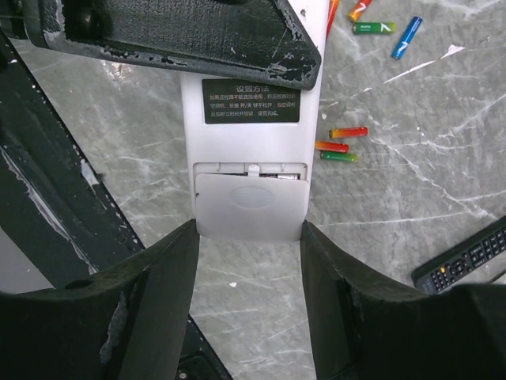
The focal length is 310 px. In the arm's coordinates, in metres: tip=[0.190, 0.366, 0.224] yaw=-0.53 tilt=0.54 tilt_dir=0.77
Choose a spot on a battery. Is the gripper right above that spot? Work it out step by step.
Battery: pixel (409, 32)
Going straight down, the gripper lands at: (247, 227)
Gap right in the picture ≈ 0.195 m
Gap up in the picture ≈ 0.110 m
Picture right, in the arm's axes = (cos(yaw), sin(yaw)) = (cos(-0.53), sin(-0.53)) = (0.863, -0.506)
Picture up, in the arm's axes = (-sin(yaw), cos(yaw)) = (0.506, 0.863)
Move = gap right × picture right + gap up × picture up = 0.195 × (0.863, -0.506) + 0.110 × (0.506, 0.863) = (0.224, -0.004) m
Target = tip + move = (0.190, 0.366) + (0.224, -0.004) = (0.414, 0.362) m
Length of the move = √(0.224² + (-0.004)²) = 0.224 m
Lined up (within 0.02 m)? 0.224 ≥ 0.02, so no
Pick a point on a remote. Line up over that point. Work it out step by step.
Remote: pixel (454, 264)
Going straight down, the gripper lands at: (247, 227)
Gap right in the picture ≈ 0.311 m
Gap up in the picture ≈ -0.184 m
Picture right, in the arm's axes = (cos(yaw), sin(yaw)) = (cos(-0.53), sin(-0.53)) = (0.863, -0.506)
Picture up, in the arm's axes = (-sin(yaw), cos(yaw)) = (0.506, 0.863)
Move = gap right × picture right + gap up × picture up = 0.311 × (0.863, -0.506) + (-0.184) × (0.506, 0.863) = (0.175, -0.316) m
Target = tip + move = (0.190, 0.366) + (0.175, -0.316) = (0.365, 0.050) m
Length of the move = √(0.175² + (-0.316)²) = 0.361 m
Lined up before the move (within 0.02 m)? 0.361 ≥ 0.02, so no
